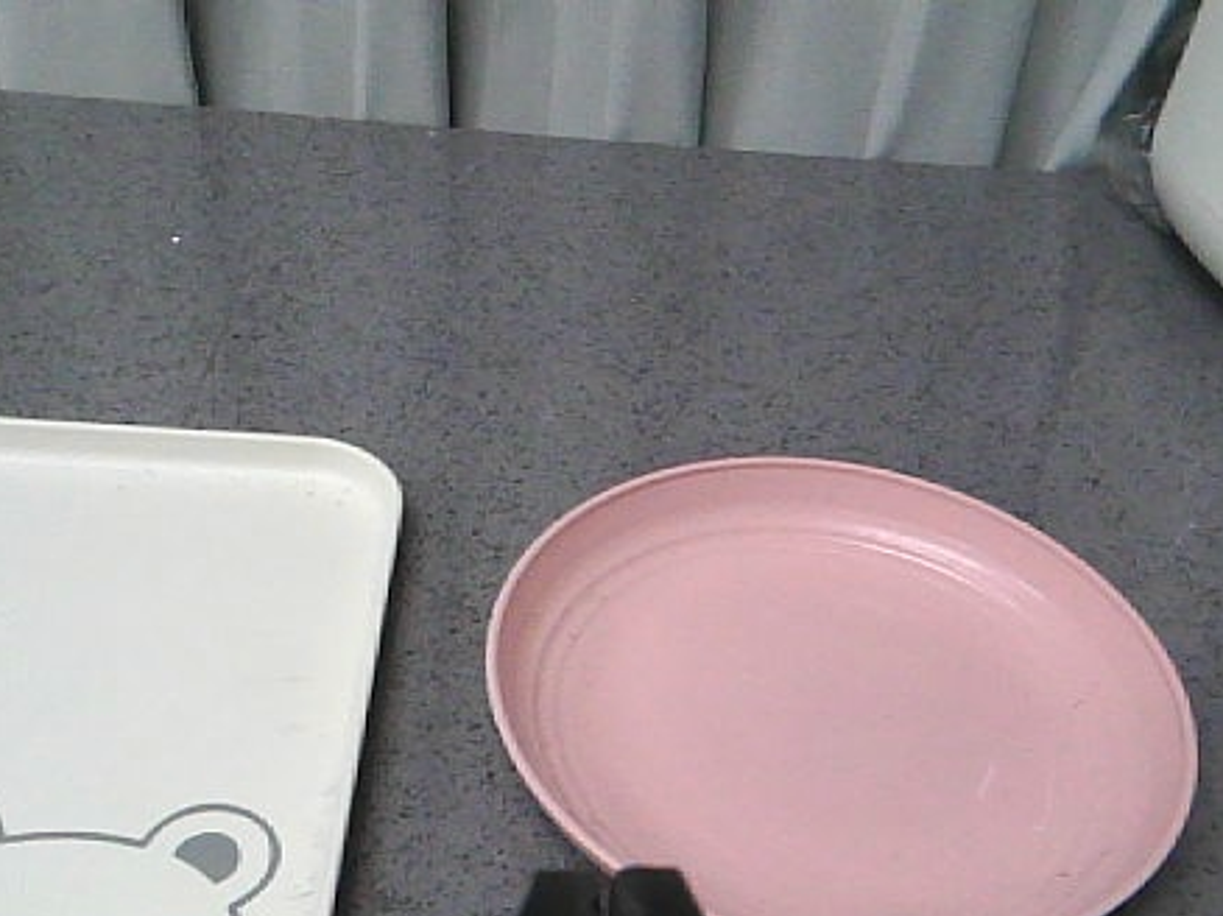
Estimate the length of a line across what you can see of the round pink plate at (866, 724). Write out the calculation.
Actual size ≈ 19.4 cm
Opposite edges: (497, 601), (1178, 828)
Apparent size = √((1178 - 497)² + (828 - 601)²) = 718 px
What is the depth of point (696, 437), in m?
0.524
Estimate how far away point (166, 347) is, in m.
0.543
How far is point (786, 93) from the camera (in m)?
0.715
